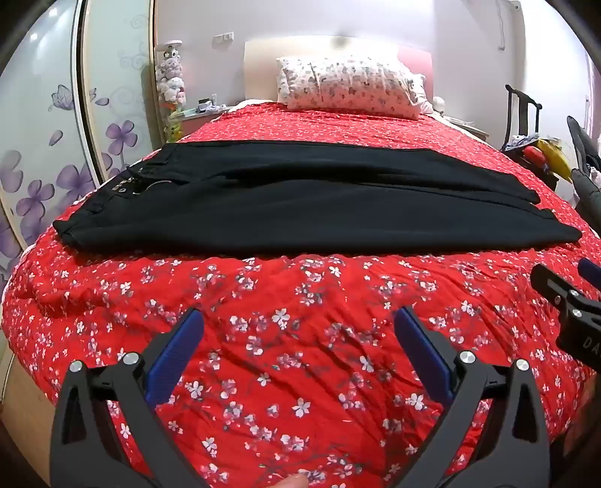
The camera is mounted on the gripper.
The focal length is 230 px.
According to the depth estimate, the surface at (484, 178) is 35.6 cm from the camera.
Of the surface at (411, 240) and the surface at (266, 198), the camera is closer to the surface at (411, 240).
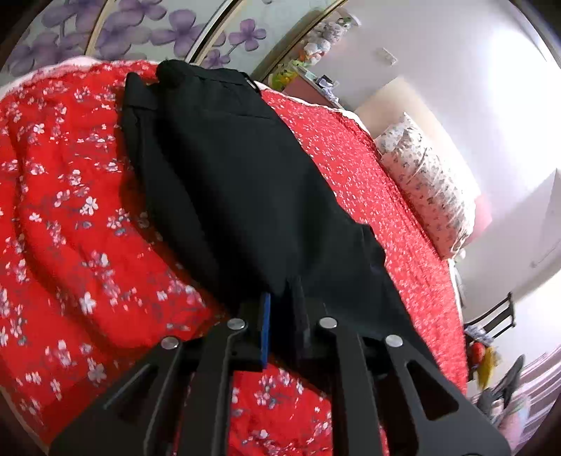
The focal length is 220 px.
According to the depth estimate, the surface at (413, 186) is 91.5 cm from the camera.
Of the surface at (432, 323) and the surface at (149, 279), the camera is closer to the surface at (149, 279).
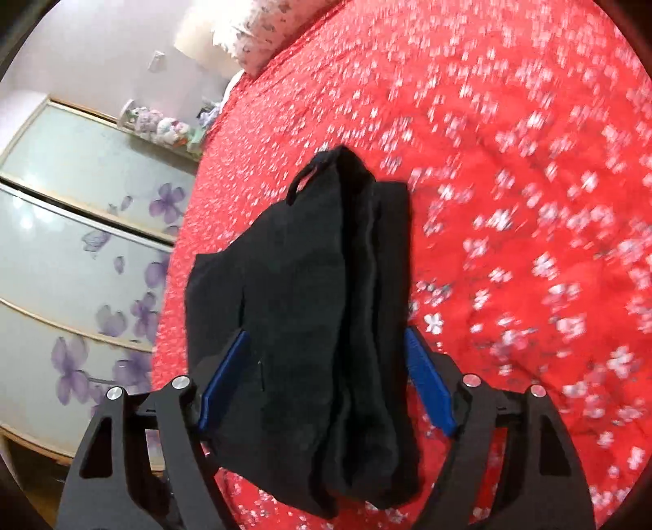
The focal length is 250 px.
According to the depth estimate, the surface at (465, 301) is 10.2 cm from the camera.
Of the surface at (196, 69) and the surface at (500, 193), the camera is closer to the surface at (500, 193).
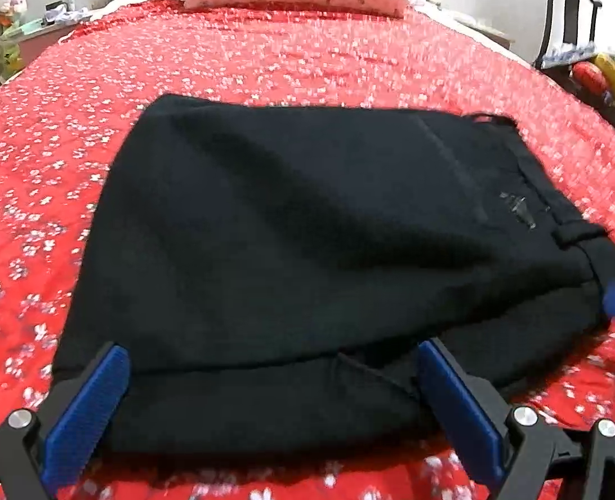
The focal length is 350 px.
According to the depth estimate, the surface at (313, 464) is 10.0 cm from the camera.
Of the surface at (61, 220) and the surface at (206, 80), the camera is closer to the surface at (61, 220).
